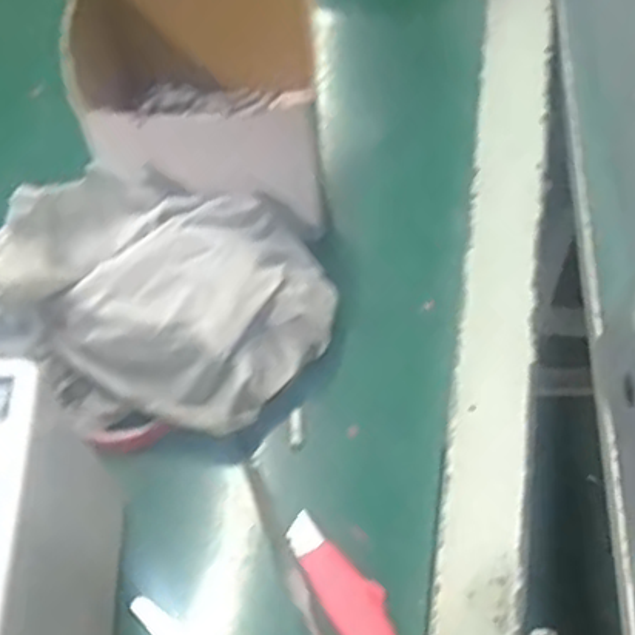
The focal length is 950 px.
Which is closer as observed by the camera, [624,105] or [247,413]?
[247,413]

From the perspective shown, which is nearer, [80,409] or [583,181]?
[80,409]

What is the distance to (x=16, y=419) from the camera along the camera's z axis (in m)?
0.41

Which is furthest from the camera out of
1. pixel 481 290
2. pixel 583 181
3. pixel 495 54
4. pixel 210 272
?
pixel 495 54

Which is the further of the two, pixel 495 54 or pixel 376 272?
pixel 495 54

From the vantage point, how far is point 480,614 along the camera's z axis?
0.49 metres

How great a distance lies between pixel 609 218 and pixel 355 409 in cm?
21.6

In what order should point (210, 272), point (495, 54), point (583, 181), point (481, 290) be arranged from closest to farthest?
point (210, 272)
point (481, 290)
point (583, 181)
point (495, 54)

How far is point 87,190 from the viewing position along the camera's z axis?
20.99 inches

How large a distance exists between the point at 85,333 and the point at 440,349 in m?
0.21

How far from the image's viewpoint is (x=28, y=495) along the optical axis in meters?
0.40

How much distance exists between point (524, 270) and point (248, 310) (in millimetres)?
185

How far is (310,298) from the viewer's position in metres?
0.55

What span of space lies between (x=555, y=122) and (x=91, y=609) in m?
0.50

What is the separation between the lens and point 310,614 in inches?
19.32

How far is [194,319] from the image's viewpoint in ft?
1.73

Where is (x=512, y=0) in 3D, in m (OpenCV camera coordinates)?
(0.150, -0.239, 0.742)

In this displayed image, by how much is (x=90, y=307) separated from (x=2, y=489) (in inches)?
6.37

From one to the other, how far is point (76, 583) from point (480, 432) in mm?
239

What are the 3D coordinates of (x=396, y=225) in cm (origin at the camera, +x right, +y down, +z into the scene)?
(5.6, -6.3, 66.7)

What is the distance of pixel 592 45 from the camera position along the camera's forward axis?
69.2 centimetres

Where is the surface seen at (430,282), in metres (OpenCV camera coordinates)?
(0.074, -0.022, 0.616)

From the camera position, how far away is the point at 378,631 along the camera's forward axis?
1.589 ft
